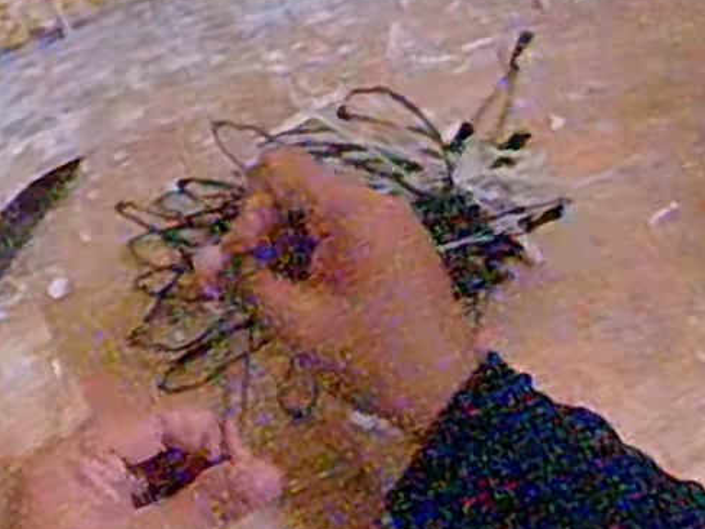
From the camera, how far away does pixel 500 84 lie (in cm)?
59.7

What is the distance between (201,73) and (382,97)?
0.318ft

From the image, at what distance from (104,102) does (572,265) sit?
0.822 feet

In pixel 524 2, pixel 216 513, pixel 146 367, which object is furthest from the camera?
pixel 524 2

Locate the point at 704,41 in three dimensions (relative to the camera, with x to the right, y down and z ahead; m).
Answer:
(0.191, -0.121, 0.635)

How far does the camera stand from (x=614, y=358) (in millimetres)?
514

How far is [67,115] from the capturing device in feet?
1.906

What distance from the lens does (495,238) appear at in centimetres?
51.8

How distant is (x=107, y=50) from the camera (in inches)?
23.67

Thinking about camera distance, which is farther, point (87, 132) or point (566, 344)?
point (87, 132)

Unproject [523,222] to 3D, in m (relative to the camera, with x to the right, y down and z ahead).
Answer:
(0.077, -0.019, 0.523)

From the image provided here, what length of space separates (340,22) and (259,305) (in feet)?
0.659

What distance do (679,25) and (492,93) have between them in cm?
12.7

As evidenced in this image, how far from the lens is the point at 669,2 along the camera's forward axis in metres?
0.652

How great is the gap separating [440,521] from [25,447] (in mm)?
176

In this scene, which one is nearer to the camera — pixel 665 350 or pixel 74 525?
pixel 74 525

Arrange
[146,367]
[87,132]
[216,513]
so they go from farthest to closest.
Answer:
[87,132], [146,367], [216,513]

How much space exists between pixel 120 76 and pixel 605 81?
255mm

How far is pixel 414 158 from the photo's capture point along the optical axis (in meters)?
0.528

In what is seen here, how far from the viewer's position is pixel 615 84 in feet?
2.004

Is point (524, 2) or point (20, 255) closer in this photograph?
point (20, 255)

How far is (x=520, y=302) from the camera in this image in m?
0.515

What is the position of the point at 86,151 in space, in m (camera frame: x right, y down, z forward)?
(-0.134, -0.057, 0.568)
